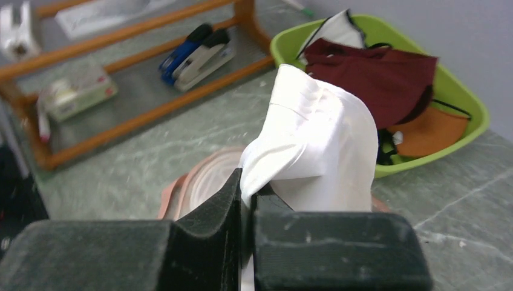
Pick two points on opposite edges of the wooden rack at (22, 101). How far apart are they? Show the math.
Actual size ≈ 15.3 cm
Opposite edges: (119, 29), (160, 117)
Apparent size = √((160 − 119)² + (117 − 29)²) = 97 px
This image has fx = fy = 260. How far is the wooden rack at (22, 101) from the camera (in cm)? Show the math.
Depth = focal length × actual size ÷ apparent size = 260 × 15.3 ÷ 97 = 41.0 cm
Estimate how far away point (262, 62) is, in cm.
56.3
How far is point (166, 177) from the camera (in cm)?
43.2
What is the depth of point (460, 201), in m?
0.423
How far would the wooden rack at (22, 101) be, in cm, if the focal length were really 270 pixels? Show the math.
Depth = focal length × actual size ÷ apparent size = 270 × 15.3 ÷ 97 = 42.6 cm
